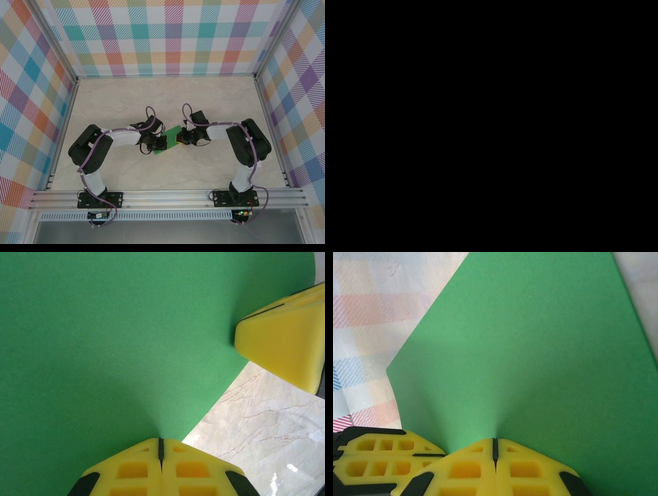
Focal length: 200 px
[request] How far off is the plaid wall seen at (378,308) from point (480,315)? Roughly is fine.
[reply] 12cm
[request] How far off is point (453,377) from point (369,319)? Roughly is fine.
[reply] 13cm
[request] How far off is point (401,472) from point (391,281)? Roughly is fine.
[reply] 12cm
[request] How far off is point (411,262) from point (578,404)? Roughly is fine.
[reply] 11cm
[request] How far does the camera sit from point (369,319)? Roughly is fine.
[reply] 18cm
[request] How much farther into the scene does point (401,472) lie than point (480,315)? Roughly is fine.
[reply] 5cm
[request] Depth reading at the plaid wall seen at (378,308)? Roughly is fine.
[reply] 16cm
